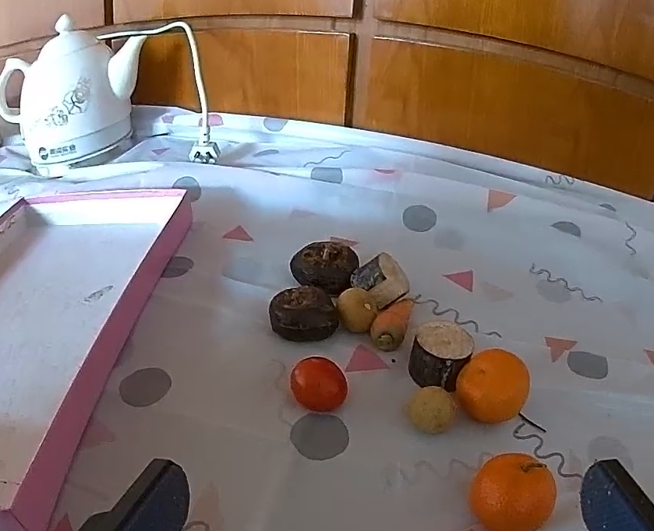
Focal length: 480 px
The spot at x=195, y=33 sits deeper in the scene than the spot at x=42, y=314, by 10.6in.
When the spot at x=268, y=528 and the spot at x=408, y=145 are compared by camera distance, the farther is the spot at x=408, y=145.
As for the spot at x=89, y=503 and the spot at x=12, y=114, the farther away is the spot at x=12, y=114.
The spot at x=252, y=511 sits 7.8in from the camera.
